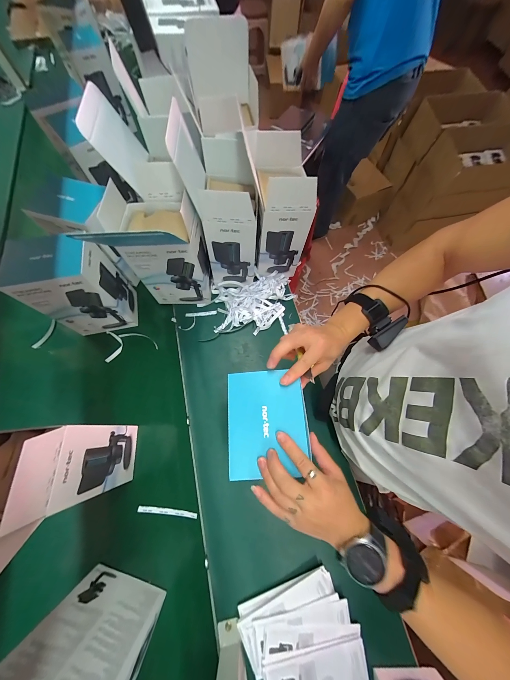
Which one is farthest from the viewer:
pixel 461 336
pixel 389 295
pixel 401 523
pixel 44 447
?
pixel 401 523

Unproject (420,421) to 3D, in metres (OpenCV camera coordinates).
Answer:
(0.209, 0.103, 0.285)

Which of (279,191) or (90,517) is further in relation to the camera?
(90,517)

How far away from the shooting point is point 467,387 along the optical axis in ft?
0.773

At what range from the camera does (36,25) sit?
1.048 metres

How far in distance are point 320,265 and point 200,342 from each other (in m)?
1.321

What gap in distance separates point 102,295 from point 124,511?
525 mm

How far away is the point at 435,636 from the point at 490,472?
0.626 feet

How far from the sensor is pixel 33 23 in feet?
3.440

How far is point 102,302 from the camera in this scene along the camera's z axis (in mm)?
510

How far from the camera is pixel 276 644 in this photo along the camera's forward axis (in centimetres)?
40.4

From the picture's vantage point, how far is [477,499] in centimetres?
22.3

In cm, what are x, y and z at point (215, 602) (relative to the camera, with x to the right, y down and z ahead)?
(-7.6, 50.8, 43.7)

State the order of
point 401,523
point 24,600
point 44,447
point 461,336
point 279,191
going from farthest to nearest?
point 401,523
point 24,600
point 279,191
point 44,447
point 461,336

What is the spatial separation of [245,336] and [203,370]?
0.479 feet

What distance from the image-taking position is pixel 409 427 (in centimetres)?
29.8

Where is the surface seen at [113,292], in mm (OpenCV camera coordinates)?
(-332, -111, 529)

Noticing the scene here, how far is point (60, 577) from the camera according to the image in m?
0.574

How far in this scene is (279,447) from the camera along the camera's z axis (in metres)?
0.317

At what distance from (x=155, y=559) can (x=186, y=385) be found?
39.9 centimetres

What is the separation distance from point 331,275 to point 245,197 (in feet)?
4.427

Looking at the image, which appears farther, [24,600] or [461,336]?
[24,600]

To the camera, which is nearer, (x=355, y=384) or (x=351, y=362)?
(x=355, y=384)
